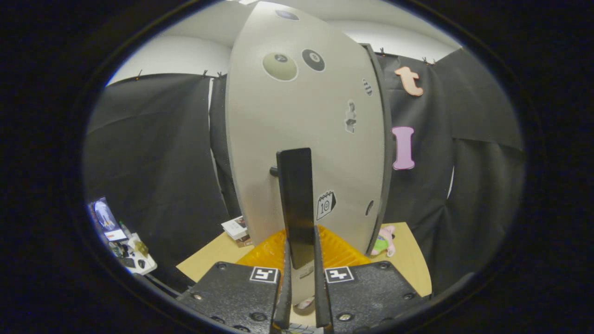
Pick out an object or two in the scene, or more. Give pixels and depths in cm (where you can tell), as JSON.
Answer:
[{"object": "wooden table", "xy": [409, 260], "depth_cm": 45.3}, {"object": "little box", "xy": [235, 228], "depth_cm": 70.1}, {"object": "cabinet door", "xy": [306, 139]}, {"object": "small plush toy", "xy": [384, 241], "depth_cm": 54.7}, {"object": "orange ribbed mat", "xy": [334, 250]}, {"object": "dark upright handle", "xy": [295, 203]}]

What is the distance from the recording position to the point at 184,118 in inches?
33.51

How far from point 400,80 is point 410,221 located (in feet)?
3.810

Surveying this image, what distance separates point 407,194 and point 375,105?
0.852 metres

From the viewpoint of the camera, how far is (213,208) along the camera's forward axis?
41.75 inches

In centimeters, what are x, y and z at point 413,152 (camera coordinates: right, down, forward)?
(69.8, -14.8, 75.8)

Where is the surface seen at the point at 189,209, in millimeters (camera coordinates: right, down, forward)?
(-875, 327, 921)

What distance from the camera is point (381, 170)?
341 millimetres

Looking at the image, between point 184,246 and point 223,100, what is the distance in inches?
57.09

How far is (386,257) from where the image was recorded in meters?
0.529

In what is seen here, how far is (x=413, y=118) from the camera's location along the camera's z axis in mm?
696

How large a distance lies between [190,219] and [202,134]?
782mm

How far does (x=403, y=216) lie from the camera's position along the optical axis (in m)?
0.889

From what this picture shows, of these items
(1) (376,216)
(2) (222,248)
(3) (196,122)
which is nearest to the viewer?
(1) (376,216)

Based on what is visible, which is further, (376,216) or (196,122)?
(196,122)

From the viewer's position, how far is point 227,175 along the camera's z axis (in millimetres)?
1078

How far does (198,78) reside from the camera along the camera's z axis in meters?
0.832

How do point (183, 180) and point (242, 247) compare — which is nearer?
point (242, 247)
